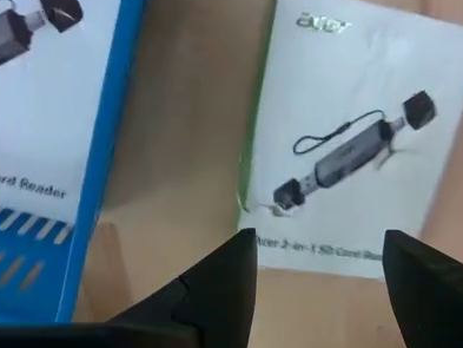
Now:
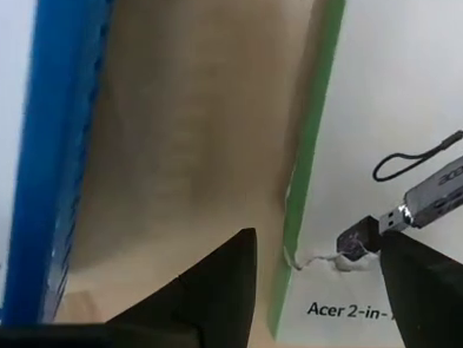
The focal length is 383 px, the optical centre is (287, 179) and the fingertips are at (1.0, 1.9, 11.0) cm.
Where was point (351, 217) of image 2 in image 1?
[281, 178]
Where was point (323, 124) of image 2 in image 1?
[259, 117]
